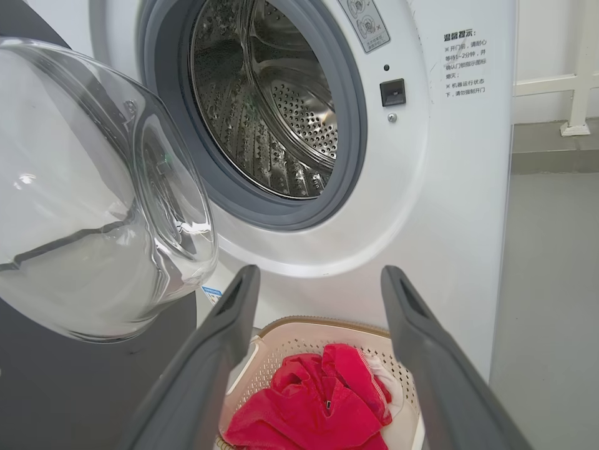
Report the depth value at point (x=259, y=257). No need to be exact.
53 centimetres

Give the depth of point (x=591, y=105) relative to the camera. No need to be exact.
85 centimetres

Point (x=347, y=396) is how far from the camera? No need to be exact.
41 centimetres

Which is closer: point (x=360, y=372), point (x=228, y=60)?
Point (x=360, y=372)

